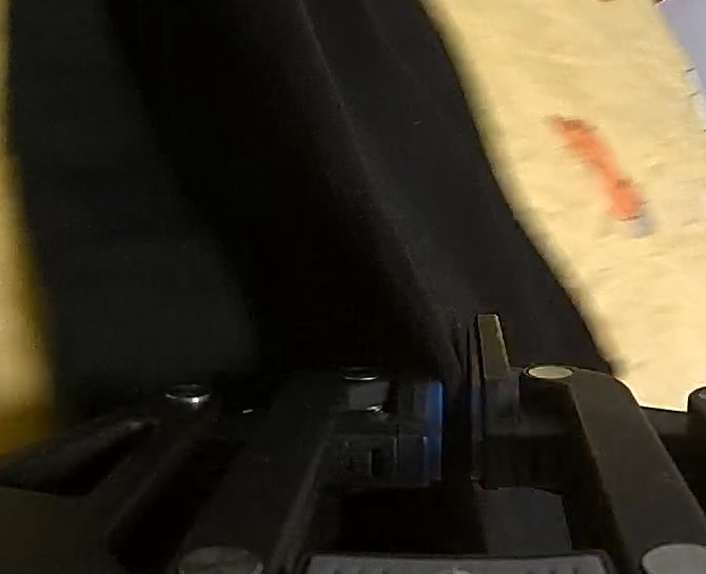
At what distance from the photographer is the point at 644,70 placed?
2.151 ft

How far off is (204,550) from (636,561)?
0.114 feet

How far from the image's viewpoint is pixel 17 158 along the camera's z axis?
0.168 metres

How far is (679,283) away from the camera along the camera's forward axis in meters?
0.492

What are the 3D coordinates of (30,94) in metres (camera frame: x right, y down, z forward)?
(-0.078, -0.043, 0.174)

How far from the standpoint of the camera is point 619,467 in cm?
7.4

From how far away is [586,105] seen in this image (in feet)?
1.649

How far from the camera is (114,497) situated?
2.79 inches

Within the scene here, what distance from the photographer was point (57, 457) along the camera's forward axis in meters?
0.079

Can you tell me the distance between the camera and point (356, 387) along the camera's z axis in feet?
0.346

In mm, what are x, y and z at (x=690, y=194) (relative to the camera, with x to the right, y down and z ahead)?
(273, -70, 598)

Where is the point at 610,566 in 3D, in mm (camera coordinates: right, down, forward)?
(20, 23, 59)

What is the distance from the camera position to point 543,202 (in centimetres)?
39.4
